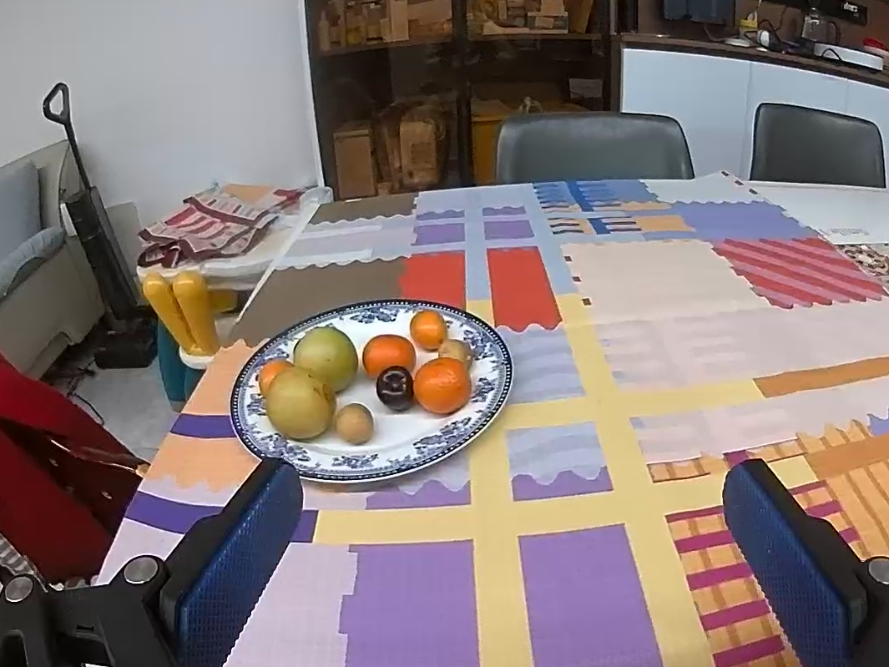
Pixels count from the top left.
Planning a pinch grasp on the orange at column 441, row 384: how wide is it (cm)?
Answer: 3.8cm.
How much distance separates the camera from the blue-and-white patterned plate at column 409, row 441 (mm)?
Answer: 322mm.
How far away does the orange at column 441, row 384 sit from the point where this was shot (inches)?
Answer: 13.2in.
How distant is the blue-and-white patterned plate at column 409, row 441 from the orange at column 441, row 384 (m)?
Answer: 0.043m.
